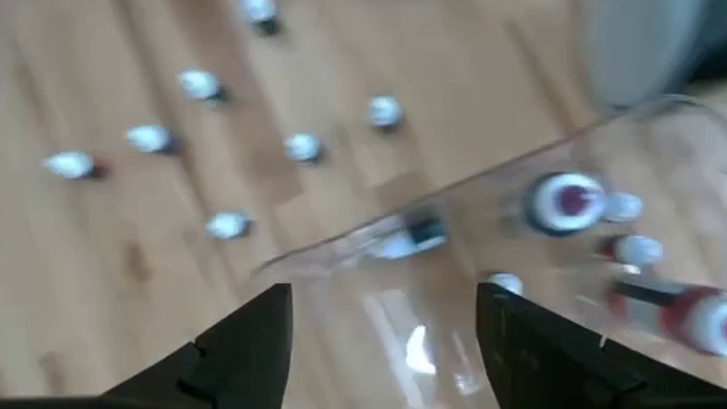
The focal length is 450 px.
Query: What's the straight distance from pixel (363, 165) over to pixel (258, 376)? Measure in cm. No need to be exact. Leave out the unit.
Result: 27
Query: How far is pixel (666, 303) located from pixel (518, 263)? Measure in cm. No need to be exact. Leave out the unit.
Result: 9
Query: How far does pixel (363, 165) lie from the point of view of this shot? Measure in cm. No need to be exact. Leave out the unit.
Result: 34
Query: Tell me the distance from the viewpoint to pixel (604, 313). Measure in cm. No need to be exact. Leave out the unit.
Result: 31
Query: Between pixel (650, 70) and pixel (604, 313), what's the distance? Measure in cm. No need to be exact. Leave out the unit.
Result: 16
